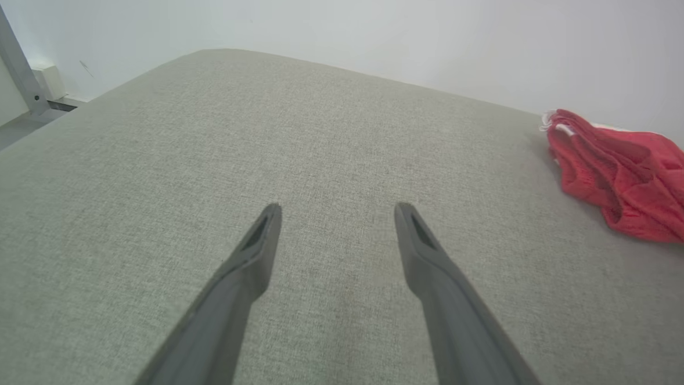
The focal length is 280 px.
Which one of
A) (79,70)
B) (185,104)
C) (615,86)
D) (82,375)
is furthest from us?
(79,70)

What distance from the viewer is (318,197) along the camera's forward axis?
21.2 cm

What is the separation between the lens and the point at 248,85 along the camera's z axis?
0.335 metres

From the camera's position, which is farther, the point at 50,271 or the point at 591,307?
the point at 591,307

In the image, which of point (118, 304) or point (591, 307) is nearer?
point (118, 304)

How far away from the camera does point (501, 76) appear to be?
58.5 cm

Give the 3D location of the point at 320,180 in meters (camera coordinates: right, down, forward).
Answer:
(-0.017, -0.009, 0.224)

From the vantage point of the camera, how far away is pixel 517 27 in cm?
52.9

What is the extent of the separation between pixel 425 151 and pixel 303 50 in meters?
0.455

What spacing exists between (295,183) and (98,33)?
775 mm

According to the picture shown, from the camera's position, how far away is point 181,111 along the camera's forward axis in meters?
0.275

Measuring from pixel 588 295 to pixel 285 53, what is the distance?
2.084 ft

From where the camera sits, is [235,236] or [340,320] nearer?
[340,320]

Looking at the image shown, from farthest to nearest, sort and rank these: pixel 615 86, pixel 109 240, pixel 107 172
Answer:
pixel 615 86 > pixel 107 172 > pixel 109 240

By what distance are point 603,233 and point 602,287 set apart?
0.192 ft

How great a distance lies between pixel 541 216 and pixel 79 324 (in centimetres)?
32.4

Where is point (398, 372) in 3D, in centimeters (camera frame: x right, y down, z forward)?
(3.1, 9.7, 14.6)

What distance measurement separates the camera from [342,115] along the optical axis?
0.301 metres

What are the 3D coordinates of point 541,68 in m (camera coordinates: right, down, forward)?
(0.399, -0.249, 0.563)

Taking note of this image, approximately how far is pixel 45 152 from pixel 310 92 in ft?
0.845

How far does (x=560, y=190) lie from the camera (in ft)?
0.856

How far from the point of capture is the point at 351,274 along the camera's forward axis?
17.6 centimetres

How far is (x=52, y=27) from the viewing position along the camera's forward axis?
0.633 m
